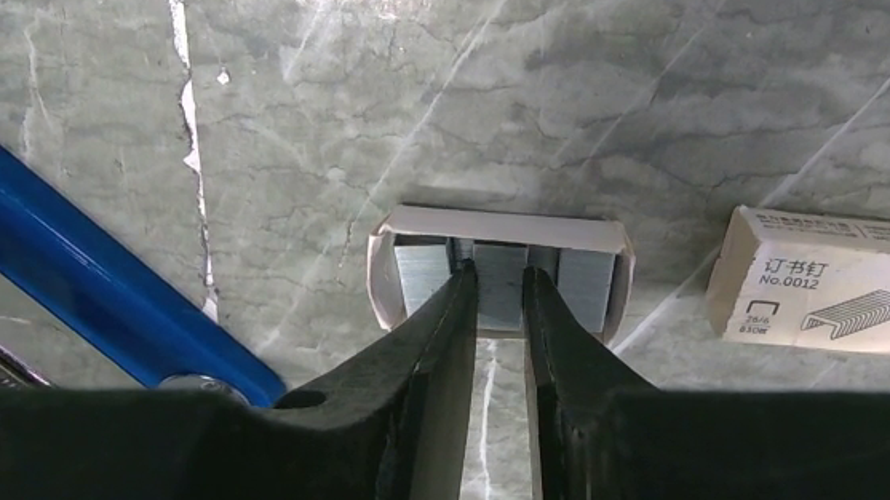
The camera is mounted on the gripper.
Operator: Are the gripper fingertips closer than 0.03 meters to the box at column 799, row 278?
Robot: nope
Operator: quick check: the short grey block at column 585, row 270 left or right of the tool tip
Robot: right
